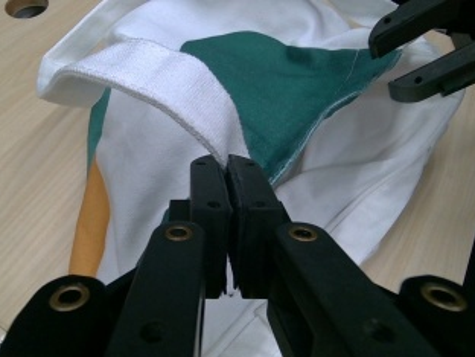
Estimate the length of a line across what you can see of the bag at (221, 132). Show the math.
Real size ≈ 27.4 cm
Edges: (89, 141), (449, 117)
Size in pixels = sqrt((449 - 89)^2 + (141 - 117)^2) = 361 px
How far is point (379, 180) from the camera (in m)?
0.253
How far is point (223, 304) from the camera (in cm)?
21.5
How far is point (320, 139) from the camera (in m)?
0.263
